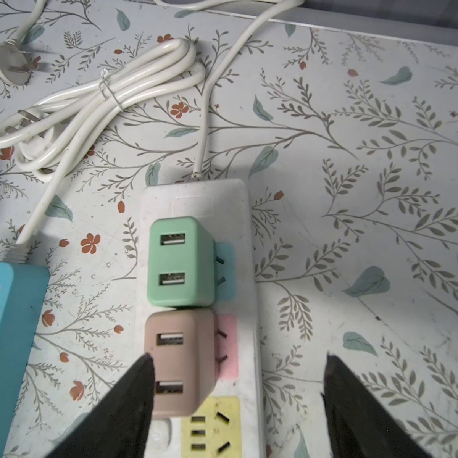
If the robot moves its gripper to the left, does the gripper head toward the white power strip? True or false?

true

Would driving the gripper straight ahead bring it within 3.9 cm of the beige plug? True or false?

true

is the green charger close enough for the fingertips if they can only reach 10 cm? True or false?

true

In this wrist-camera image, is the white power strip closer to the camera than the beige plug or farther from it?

farther

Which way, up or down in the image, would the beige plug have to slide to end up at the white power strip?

up

